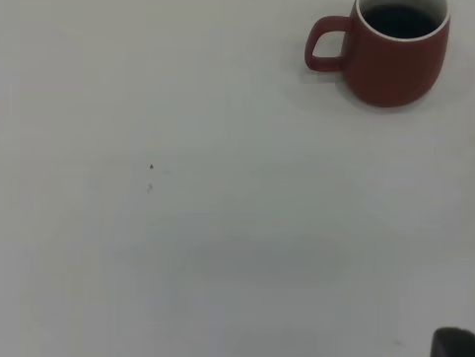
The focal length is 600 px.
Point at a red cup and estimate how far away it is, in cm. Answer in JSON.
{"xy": [388, 72], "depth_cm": 53.3}
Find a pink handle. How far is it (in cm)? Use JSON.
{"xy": [334, 23], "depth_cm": 54.9}
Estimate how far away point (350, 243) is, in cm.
52.0
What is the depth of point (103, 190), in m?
0.547
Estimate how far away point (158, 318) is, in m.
0.492
